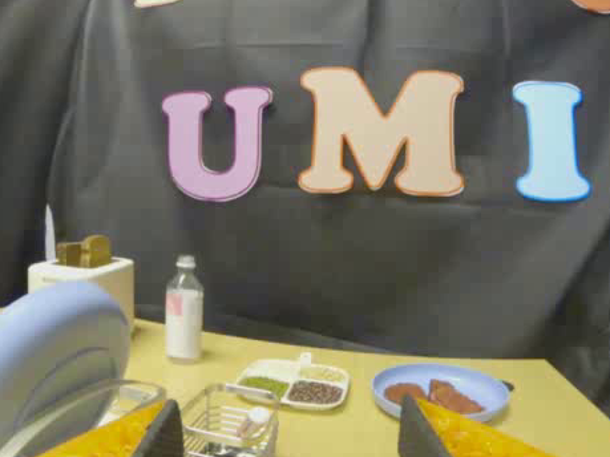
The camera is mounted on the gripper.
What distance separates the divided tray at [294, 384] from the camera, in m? 0.598
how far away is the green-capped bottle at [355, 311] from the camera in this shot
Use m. Not in frame.
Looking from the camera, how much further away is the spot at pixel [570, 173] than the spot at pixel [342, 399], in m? 0.275
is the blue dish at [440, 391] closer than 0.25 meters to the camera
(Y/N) N.
